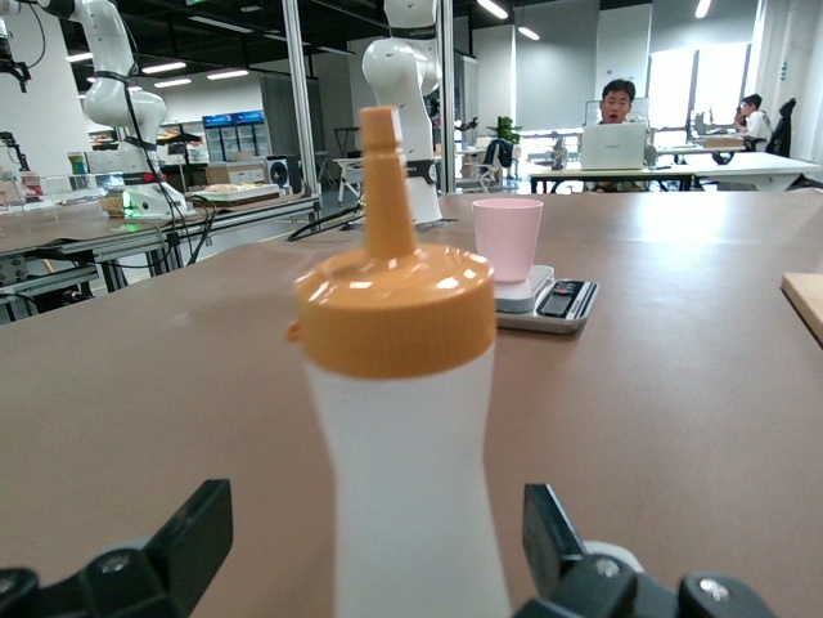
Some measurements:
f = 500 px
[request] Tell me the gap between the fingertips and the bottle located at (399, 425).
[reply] 5.6cm.
